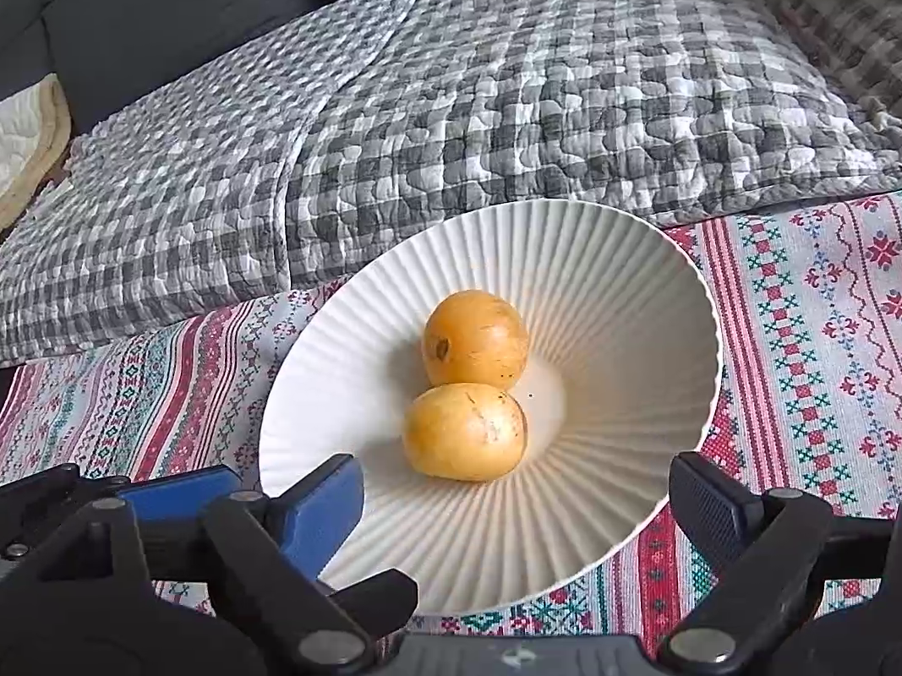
Since the white ribbed plate seen at (616, 389) won't move, the large golden-orange fruit seen at (476, 340) must go to the right in the image to meet it.
In this photo, the way the white ribbed plate seen at (616, 389) must go, left or right, to reach the golden fruit seen at (461, 431) is left.
